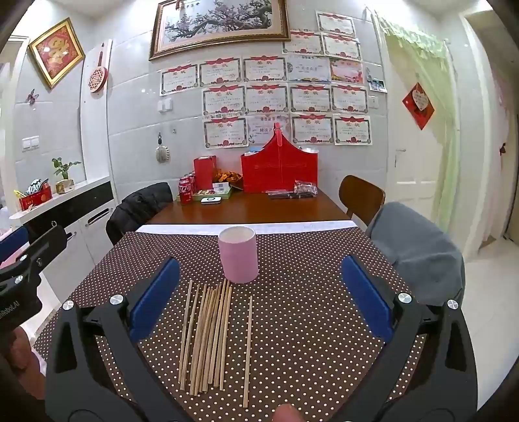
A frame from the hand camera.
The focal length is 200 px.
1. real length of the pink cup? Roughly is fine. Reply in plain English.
Around 13 cm long.
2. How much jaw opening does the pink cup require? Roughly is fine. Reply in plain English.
About 8 cm across.
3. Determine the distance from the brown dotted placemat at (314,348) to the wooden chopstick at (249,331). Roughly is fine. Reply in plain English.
roughly 12 cm
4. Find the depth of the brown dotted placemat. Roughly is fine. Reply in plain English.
I'd estimate 25 cm.
